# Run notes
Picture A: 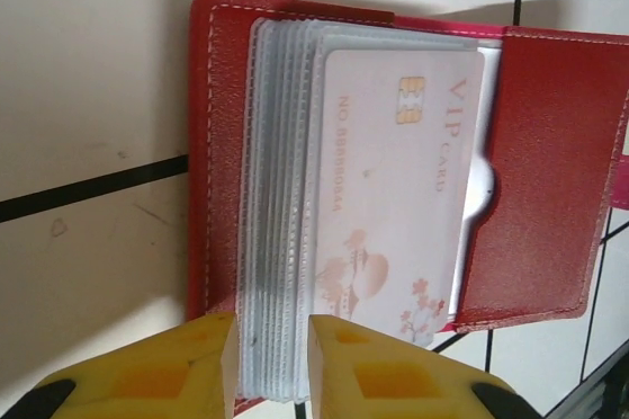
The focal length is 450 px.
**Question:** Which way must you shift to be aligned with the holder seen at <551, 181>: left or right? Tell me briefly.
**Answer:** Right, judging by the image.

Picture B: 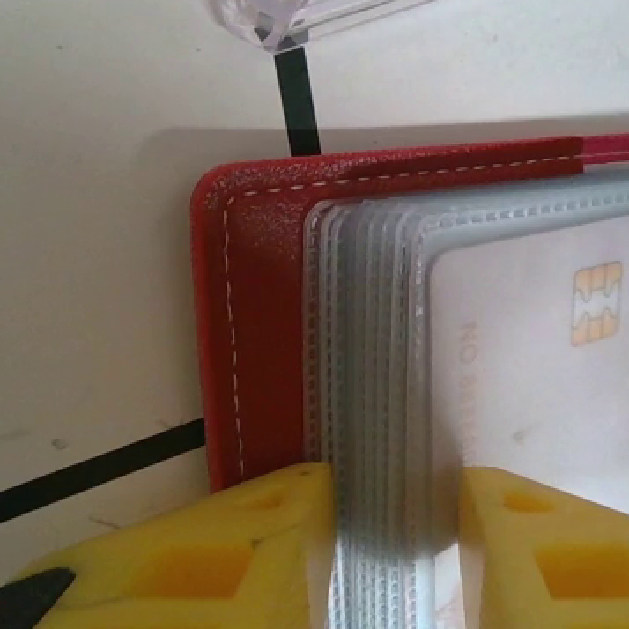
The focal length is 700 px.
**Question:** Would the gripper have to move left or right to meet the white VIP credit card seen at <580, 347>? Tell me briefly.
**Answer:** It's right for the white VIP credit card seen at <580, 347>.

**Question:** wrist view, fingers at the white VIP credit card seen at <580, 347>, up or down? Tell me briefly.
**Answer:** Head up to aim at the white VIP credit card seen at <580, 347>.

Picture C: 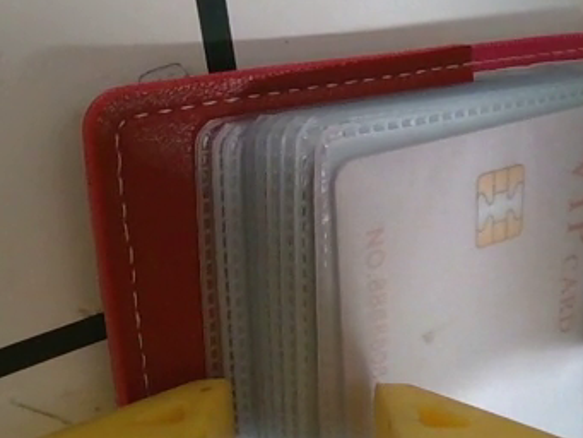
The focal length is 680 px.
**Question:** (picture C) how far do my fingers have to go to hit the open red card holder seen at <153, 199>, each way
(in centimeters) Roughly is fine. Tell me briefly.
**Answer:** Head 2 cm to the left, 3 cm up and 0 cm forward.

